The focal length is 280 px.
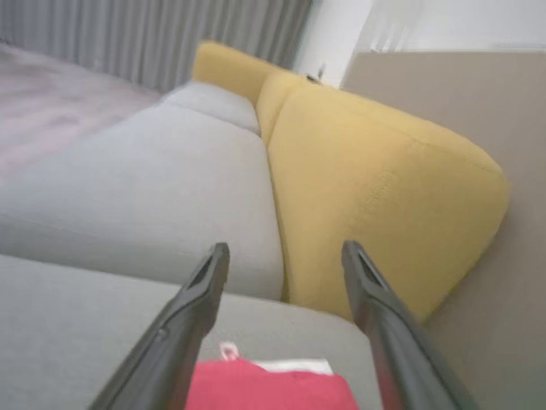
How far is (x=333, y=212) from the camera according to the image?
20.94 inches

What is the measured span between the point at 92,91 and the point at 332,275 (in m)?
2.637

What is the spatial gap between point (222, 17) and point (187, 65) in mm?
599

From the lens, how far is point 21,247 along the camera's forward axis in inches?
17.36

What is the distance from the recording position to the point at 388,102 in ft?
3.541

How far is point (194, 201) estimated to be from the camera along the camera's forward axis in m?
0.611

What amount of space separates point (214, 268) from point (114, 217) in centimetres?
48.3

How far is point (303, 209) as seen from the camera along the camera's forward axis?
677mm

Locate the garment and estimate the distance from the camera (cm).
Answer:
(264, 386), 22.4 cm

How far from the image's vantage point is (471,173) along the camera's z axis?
0.447 meters

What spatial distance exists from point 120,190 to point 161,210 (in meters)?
0.092

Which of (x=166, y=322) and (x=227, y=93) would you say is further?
(x=227, y=93)

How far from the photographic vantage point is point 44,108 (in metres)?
1.727

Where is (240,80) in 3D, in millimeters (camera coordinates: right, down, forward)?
(-275, -1068, 2506)

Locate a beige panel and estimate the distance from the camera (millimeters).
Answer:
(542, 170), 485 millimeters

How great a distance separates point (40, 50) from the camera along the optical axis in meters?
2.964

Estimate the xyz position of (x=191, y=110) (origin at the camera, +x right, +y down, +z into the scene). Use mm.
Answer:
(-379, -439, 1359)

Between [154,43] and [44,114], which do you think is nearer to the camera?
[44,114]

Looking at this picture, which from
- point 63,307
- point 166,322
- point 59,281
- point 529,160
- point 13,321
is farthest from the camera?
point 529,160
